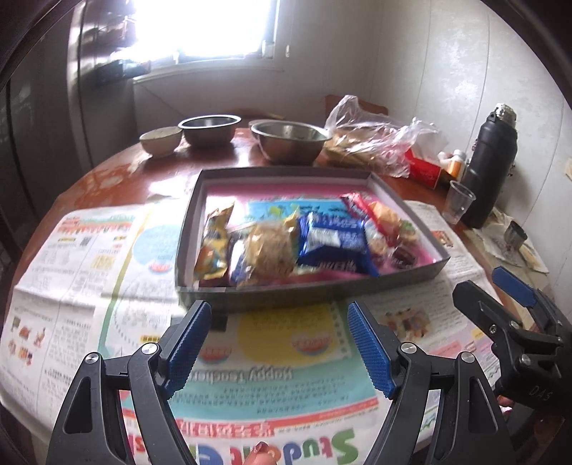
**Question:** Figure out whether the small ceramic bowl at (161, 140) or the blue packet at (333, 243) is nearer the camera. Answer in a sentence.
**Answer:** In the depth comparison of the blue packet at (333, 243) and the small ceramic bowl at (161, 140), the closer one is the blue packet.

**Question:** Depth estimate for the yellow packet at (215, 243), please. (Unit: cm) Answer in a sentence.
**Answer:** The yellow packet at (215, 243) is at a depth of 20.0 cm.

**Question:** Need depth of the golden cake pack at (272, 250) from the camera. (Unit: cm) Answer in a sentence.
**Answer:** The golden cake pack at (272, 250) lies at roughly 18.3 cm from the camera.

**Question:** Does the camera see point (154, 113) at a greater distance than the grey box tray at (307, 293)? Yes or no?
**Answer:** Yes.

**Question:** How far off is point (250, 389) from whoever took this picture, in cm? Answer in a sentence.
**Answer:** The estimated depth of point (250, 389) from the camera is 14.0 cm.

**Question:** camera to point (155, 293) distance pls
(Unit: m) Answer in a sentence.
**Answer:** The estimated depth of point (155, 293) from the camera is 0.190 m.

